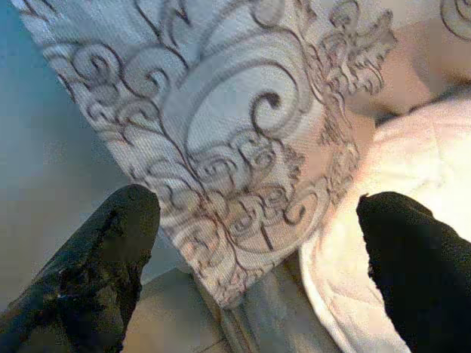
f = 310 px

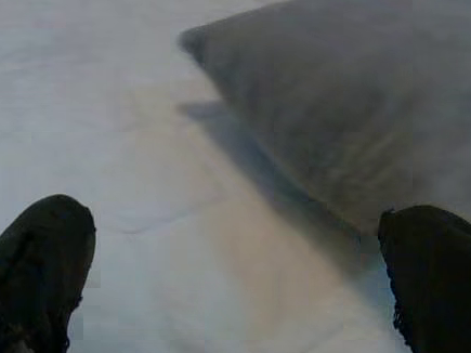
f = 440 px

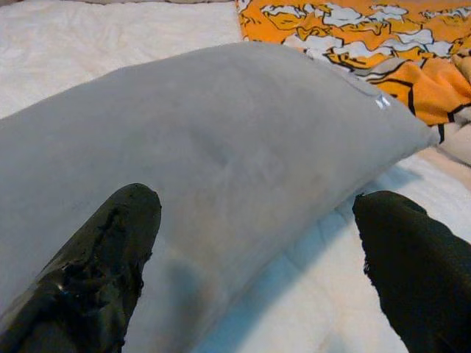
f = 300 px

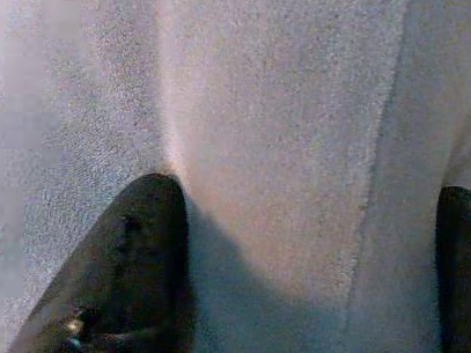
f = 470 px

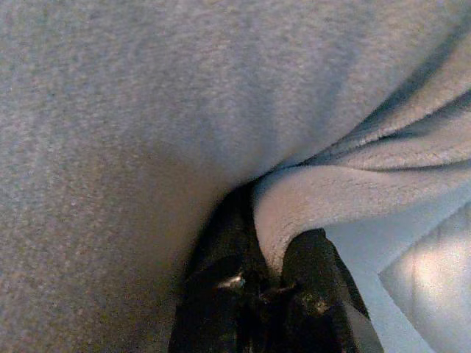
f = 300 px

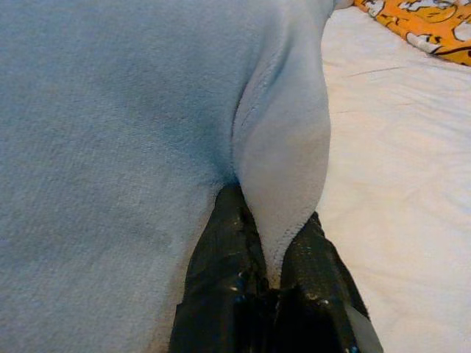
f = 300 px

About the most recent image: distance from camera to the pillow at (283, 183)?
~7.6 cm
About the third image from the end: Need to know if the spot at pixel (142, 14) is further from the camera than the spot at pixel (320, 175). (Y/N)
Y
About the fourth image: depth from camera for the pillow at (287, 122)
~7.2 cm
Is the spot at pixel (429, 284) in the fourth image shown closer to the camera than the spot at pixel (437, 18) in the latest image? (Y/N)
Y
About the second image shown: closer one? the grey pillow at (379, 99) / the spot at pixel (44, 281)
the spot at pixel (44, 281)
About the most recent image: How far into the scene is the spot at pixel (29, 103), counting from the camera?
~6.9 cm
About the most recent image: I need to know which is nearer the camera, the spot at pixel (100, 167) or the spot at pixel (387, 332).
the spot at pixel (100, 167)
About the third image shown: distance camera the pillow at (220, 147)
~17.6 cm
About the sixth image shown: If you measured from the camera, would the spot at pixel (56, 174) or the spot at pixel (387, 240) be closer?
the spot at pixel (56, 174)
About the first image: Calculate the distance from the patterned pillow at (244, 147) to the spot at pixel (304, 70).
~5.1 cm
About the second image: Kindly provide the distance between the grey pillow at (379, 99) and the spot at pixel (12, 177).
~26.9 cm
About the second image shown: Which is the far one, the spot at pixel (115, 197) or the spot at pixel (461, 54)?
the spot at pixel (115, 197)
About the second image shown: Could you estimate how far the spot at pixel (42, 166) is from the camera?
~34.0 cm
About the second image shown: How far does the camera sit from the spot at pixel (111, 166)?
~35.2 cm
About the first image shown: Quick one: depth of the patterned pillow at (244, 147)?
~16.5 cm
